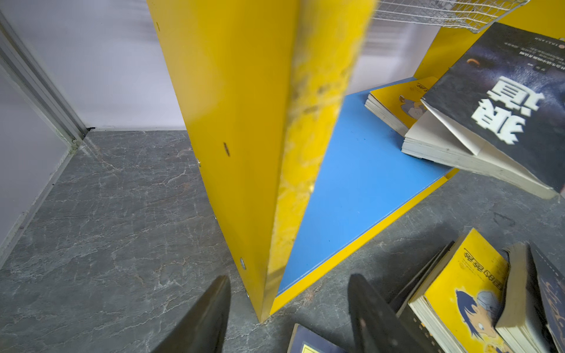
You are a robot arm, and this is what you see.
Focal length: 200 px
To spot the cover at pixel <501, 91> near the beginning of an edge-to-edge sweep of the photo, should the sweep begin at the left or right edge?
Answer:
Right.
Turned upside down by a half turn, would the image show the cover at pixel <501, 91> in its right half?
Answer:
No.
